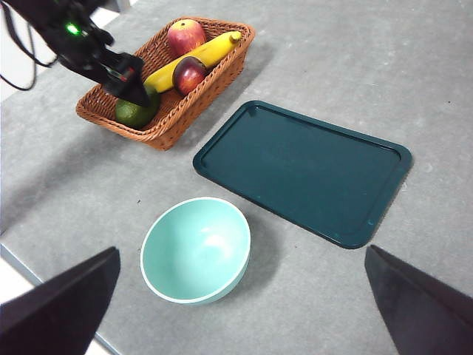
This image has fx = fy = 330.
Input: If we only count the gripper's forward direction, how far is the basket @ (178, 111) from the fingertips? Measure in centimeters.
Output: 38.0 centimeters along the approach axis.
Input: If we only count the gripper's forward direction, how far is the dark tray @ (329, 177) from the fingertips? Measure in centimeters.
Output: 29.6 centimeters along the approach axis.
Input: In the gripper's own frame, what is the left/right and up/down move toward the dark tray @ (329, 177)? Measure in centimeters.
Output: It's 11.2 centimeters right and 8.5 centimeters down.
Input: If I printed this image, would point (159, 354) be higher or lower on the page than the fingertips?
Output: In the image, point (159, 354) appears lower than the fingertips.
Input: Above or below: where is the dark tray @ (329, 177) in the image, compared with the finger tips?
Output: The dark tray @ (329, 177) appears above the finger tips in the image.
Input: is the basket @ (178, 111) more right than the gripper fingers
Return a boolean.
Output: false
